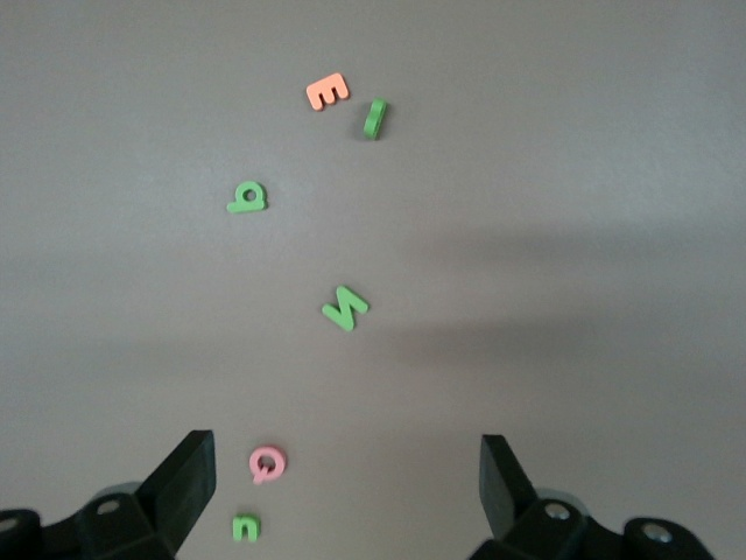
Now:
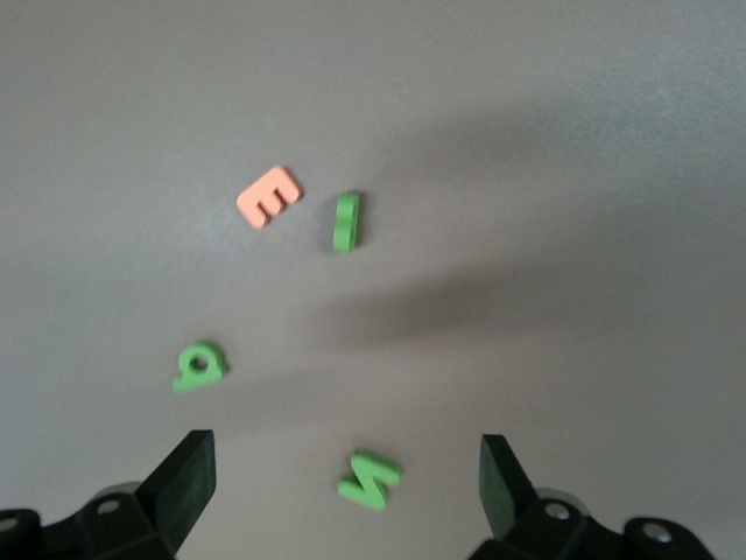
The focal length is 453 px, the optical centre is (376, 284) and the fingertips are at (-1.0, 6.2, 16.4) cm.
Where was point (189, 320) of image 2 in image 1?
[250, 165]
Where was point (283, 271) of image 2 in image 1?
[325, 144]
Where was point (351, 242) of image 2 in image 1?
[375, 131]
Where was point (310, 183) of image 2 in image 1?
[356, 89]
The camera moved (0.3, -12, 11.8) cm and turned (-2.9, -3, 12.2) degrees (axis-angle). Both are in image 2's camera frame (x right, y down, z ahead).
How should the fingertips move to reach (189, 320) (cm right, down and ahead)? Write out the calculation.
Same point in image 1: (250, 165)
Lens distortion: small
Without the rotation = (250, 165) rotated by (2.9, 3, -12.2) degrees = (249, 169)
Shift in y = 169 - 320 = -151 px
Pixels from centre = 169 - 284 = -115 px
Depth = (focal length * move down - pixels from centre * move ahead) / shift = (453 * (-12) - (-115) * 11.8) / (-151) = (-5436 - (-1357)) / (-151) = -4079 / (-151) = 27.0 cm
Right of the camera = (x - centre x) * depth / focal length = (189 - 376) * 27.0 / 453 = -11.1 cm
Down from the camera = (y - centre y) * depth / focal length = (320 - 284) * 27.0 / 453 = 2.1 cm
From the fingertips = (right, down, depth) - fingertips = (-11.1, 2.1, 27.0) - (-1.0, 6.2, 16.4) = (-10.1, -4.1, 10.6) cm
Would closing now pinch that exact spot? no
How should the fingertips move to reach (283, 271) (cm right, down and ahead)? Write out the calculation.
Same point in image 1: (325, 144)
Lens distortion: small
Without the rotation = (325, 144) rotated by (2.9, 3, -12.2) degrees = (317, 131)
Shift in y = 131 - 271 = -140 px
Pixels from centre = 131 - 284 = -153 px
Depth = (focal length * move down - pixels from centre * move ahead) / shift = (453 * (-12) - (-153) * 11.8) / (-140) = (-5436 - (-1805.4)) / (-140) = -3630.6 / (-140) = 25.9 cm
Right of the camera = (x - centre x) * depth / focal length = (283 - 376) * 25.9 / 453 = -5.3 cm
Down from the camera = (y - centre y) * depth / focal length = (271 - 284) * 25.9 / 453 = -0.7 cm
From the fingertips = (right, down, depth) - fingertips = (-5.3, -0.7, 25.9) - (-1.0, 6.2, 16.4) = (-4.3, -6.9, 9.5) cm
Would closing now pinch that exact spot? no
